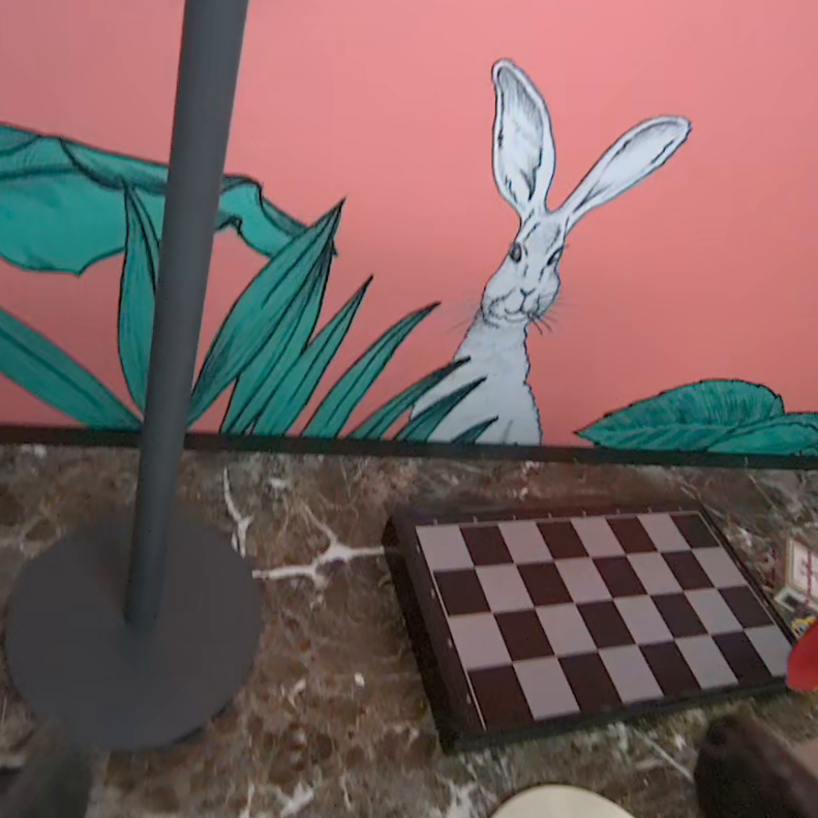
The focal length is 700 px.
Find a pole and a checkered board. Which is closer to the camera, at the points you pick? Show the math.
Pole: pixel (189, 167), depth: about 23.9 cm
Checkered board: pixel (582, 618), depth: about 45.7 cm
Compare the depths: 23.9 < 45.7
Closer: pole
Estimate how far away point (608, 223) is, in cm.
53.6
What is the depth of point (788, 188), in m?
0.56
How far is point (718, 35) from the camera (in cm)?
46.5
